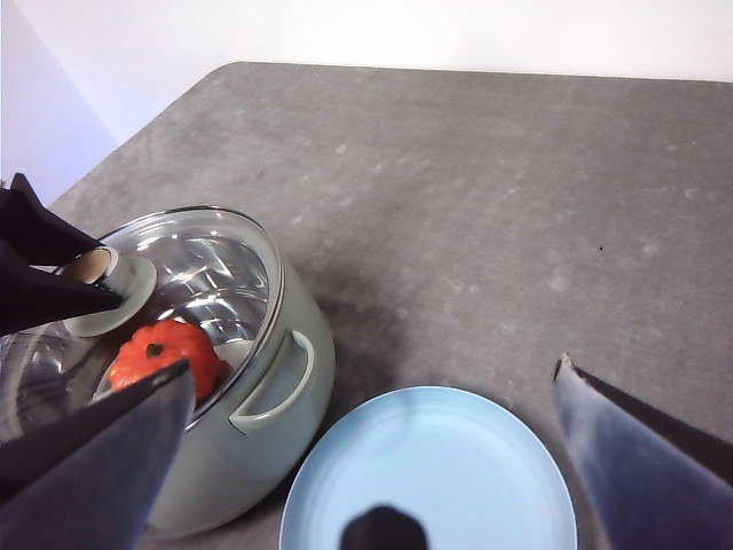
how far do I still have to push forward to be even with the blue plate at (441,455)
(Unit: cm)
To be level with the blue plate at (441,455), the gripper must still advance 20.3 centimeters.

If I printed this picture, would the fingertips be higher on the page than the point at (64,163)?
No.

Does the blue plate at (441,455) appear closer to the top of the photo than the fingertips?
No.

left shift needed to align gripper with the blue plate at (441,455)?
no

